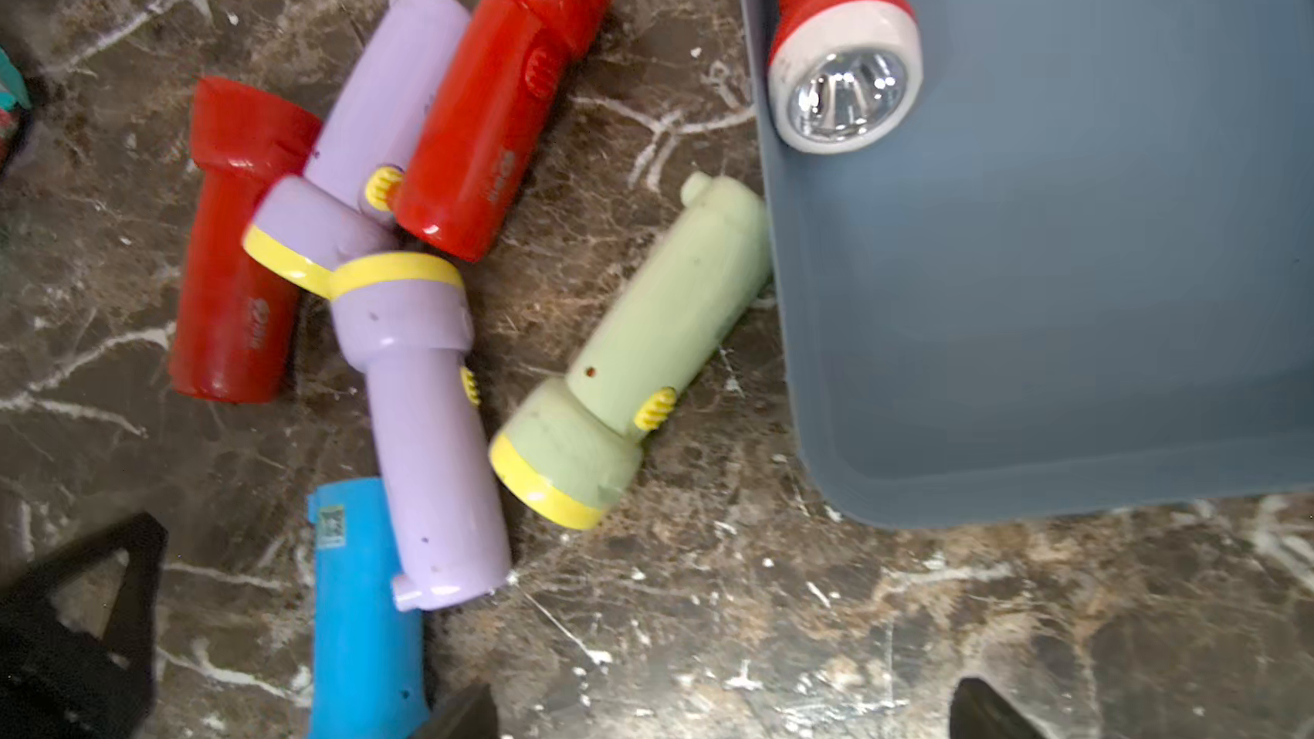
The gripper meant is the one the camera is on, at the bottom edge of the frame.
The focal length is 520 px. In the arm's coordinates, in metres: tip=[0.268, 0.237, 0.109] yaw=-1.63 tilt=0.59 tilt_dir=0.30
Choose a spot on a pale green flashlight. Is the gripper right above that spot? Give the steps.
Pale green flashlight: at (641, 363)
Going straight down, the gripper lands at: (785, 585)
Offset right in the picture ≈ -0.042 m
Offset up in the picture ≈ 0.073 m
Picture right, in the arm's axes = (cos(yaw), sin(yaw)) = (cos(-1.63), sin(-1.63)) = (-0.059, -0.998)
Picture up, in the arm's axes = (-sin(yaw), cos(yaw)) = (0.998, -0.059)
Move = offset right * picture right + offset up * picture up = -0.042 * (-0.059, -0.998) + 0.073 * (0.998, -0.059) = (0.075, 0.038) m
Target = tip + move = (0.268, 0.237) + (0.075, 0.038) = (0.343, 0.275) m
Length of the move = sqrt(0.075^2 + 0.038^2) = 0.084 m
Lined up (within 0.02 m)? 0.084 >= 0.02, so no
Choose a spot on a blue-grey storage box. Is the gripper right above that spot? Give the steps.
Blue-grey storage box: at (1105, 292)
Going straight down, the gripper lands at: (785, 585)
Offset right in the picture ≈ 0.107 m
Offset up in the picture ≈ 0.098 m
Picture right, in the arm's axes = (cos(yaw), sin(yaw)) = (cos(-1.63), sin(-1.63)) = (-0.059, -0.998)
Picture up, in the arm's axes = (-sin(yaw), cos(yaw)) = (0.998, -0.059)
Move = offset right * picture right + offset up * picture up = 0.107 * (-0.059, -0.998) + 0.098 * (0.998, -0.059) = (0.091, -0.113) m
Target = tip + move = (0.268, 0.237) + (0.091, -0.113) = (0.359, 0.124) m
Length of the move = sqrt(0.091^2 + (-0.113)^2) = 0.145 m
Lined up (within 0.02 m)? 0.145 >= 0.02, so no
